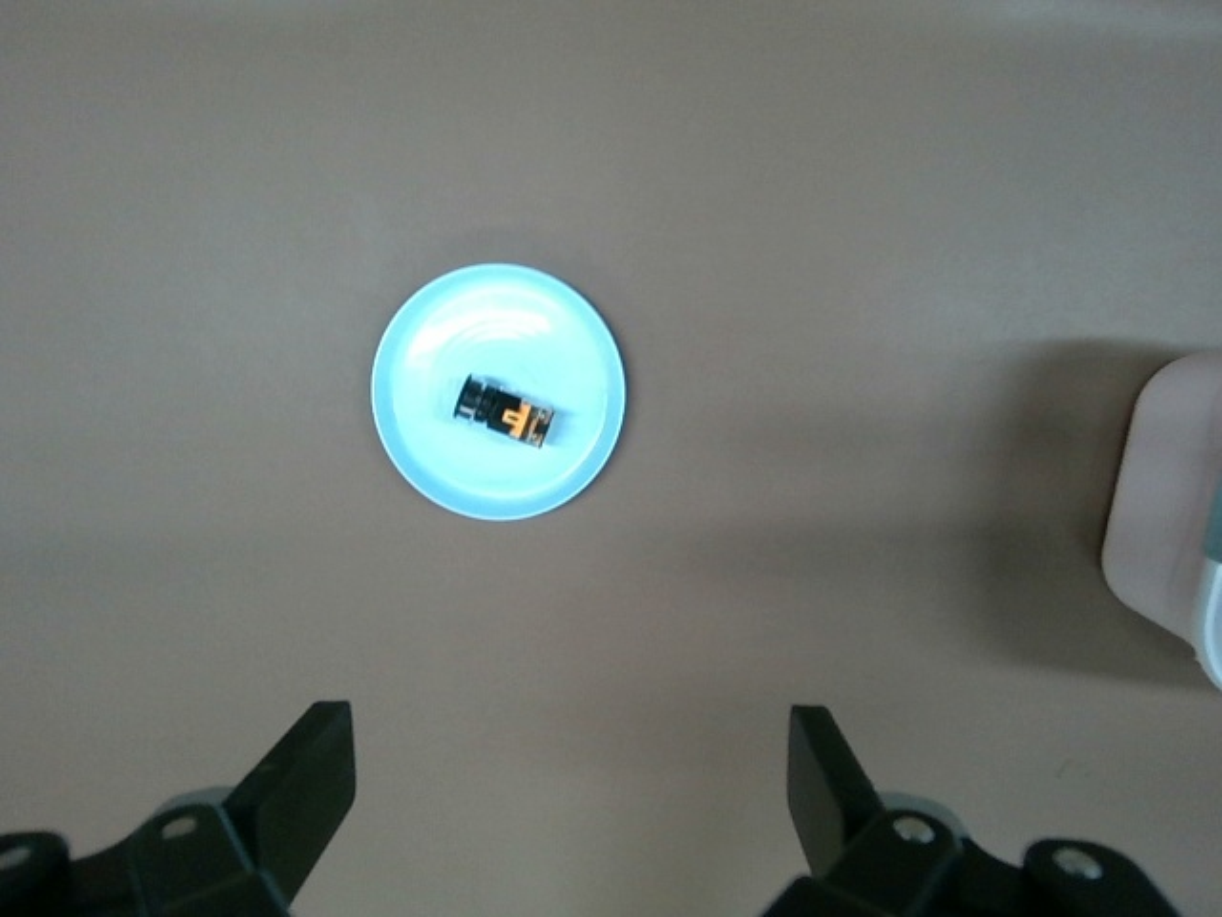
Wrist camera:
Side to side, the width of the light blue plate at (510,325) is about 18.5 centimetres.
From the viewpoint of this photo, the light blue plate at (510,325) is 54.2 centimetres away.
